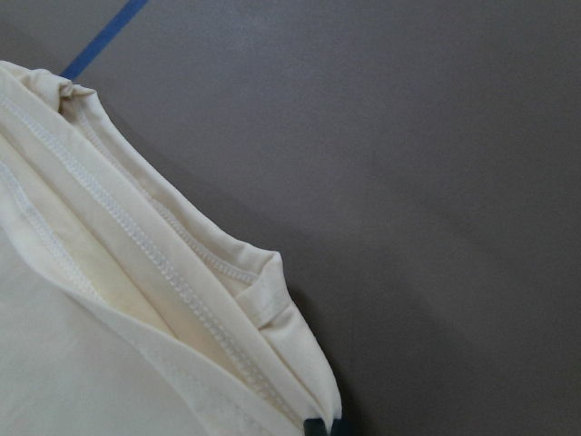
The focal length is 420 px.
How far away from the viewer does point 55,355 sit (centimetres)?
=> About 19.6 cm.
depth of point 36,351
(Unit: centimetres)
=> About 19.9 cm.
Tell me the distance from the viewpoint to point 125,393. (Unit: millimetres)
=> About 185 mm.
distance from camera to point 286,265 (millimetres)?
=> About 202 mm.
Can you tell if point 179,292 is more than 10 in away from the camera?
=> No.
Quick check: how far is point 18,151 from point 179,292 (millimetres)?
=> About 118 mm.
